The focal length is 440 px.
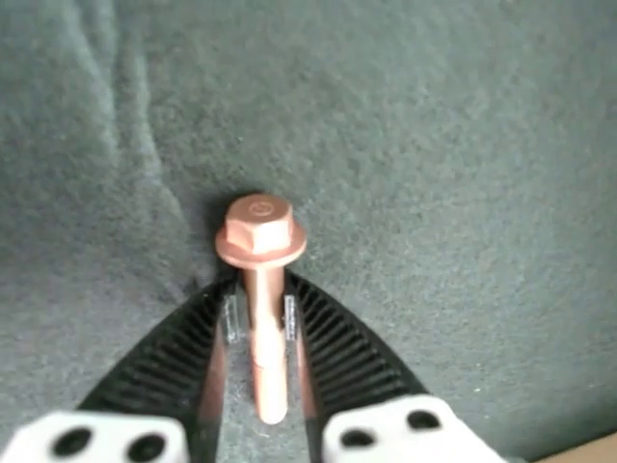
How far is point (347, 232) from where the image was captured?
128 mm

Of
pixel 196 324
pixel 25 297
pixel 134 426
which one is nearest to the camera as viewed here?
pixel 134 426

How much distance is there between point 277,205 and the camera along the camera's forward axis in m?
0.110

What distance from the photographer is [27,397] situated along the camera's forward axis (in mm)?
147

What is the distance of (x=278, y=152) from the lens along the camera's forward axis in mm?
115

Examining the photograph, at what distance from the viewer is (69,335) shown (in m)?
0.134

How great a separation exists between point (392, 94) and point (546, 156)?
4.8 centimetres

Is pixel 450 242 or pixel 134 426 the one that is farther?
pixel 450 242

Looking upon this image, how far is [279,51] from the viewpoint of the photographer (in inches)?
4.02

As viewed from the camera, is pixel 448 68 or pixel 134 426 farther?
pixel 448 68

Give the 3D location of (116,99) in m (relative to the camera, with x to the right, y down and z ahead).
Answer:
(-0.041, -0.028, 0.099)

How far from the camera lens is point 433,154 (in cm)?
11.7

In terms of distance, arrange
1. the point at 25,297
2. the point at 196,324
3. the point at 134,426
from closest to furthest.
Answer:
the point at 134,426, the point at 196,324, the point at 25,297

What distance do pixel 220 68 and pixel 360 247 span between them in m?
0.063

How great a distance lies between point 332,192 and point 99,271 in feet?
0.227

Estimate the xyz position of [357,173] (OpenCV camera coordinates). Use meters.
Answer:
(0.016, -0.014, 0.119)

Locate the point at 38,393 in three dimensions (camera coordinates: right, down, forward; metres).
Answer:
(-0.087, 0.056, 0.146)

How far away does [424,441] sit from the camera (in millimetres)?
72

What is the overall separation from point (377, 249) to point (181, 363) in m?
0.068

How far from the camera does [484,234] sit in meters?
0.132

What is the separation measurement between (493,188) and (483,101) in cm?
2.6

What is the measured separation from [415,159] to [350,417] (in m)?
0.070

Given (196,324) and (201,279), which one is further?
(201,279)
